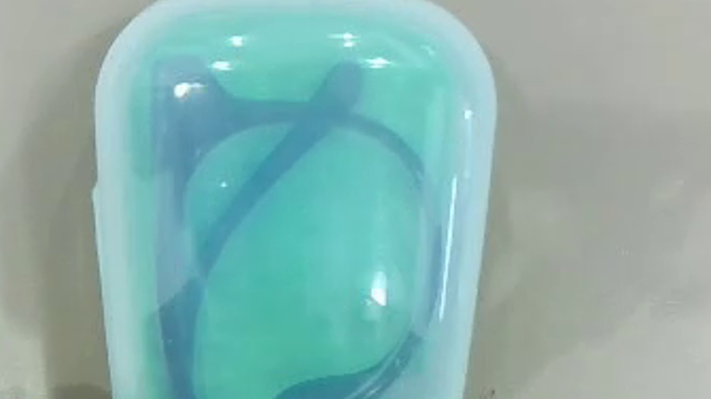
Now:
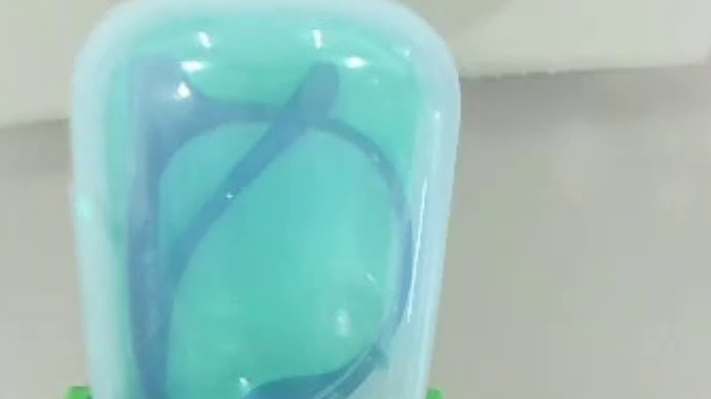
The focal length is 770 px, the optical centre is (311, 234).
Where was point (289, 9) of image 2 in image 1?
moved
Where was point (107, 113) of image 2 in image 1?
moved
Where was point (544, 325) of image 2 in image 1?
out of view
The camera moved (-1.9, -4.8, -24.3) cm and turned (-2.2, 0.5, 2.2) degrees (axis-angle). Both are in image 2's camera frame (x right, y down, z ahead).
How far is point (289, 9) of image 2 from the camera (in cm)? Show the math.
Match in image 1: it moved, so can't triangulate
Depth ≈ 11.4 cm
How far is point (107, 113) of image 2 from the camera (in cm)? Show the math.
Match in image 1: it moved, so can't triangulate
Depth ≈ 11.1 cm
